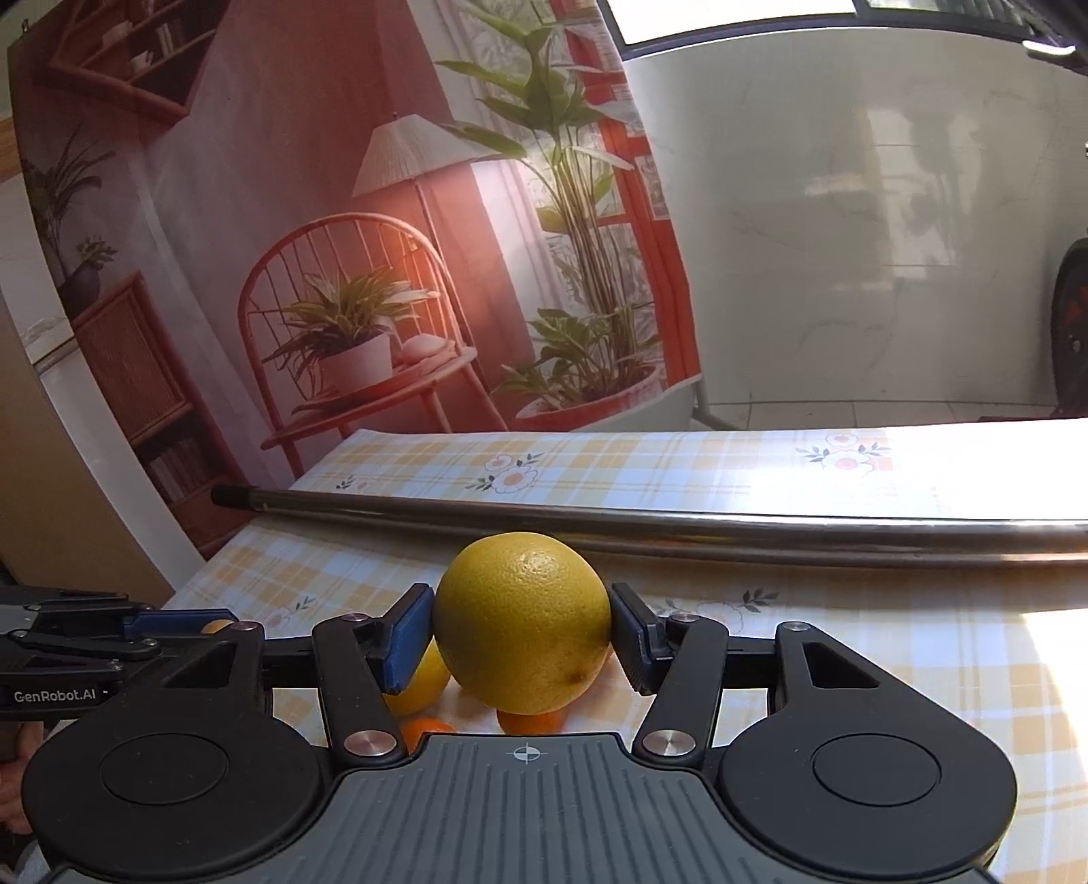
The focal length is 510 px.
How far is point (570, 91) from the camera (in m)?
0.791
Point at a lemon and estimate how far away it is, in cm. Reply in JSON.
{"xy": [523, 618], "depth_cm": 11.7}
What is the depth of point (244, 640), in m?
0.081
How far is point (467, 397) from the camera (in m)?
1.006
